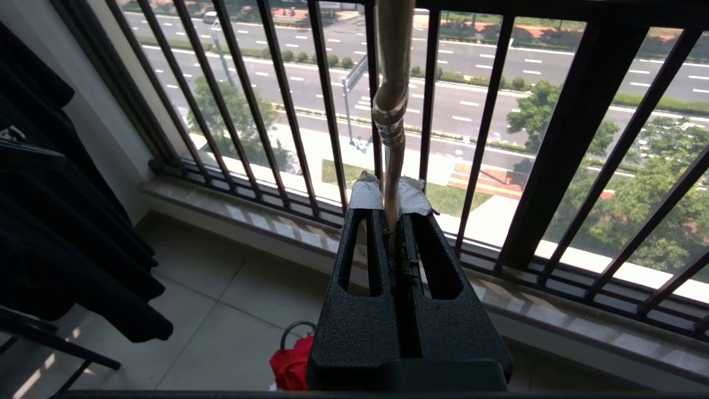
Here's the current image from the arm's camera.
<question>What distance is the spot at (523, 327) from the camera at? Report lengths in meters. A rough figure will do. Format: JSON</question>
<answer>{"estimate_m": 1.08}</answer>
